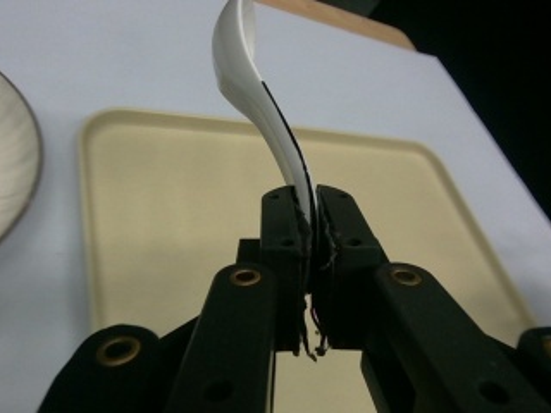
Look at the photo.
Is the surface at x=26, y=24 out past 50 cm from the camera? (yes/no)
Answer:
No.
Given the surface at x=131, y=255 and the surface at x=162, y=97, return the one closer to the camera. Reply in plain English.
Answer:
In the depth comparison of the surface at x=131, y=255 and the surface at x=162, y=97, the closer one is the surface at x=131, y=255.
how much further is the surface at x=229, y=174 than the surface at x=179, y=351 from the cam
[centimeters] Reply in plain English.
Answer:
The depth of the surface at x=229, y=174 minus the depth of the surface at x=179, y=351 comes out to 22.7 cm.
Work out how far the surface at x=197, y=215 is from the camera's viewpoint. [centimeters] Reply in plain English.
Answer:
Seen from the camera, the surface at x=197, y=215 lies at a depth of 25.9 cm.
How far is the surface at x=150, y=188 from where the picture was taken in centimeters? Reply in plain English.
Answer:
The camera sees the surface at x=150, y=188 at a depth of 25.2 cm.
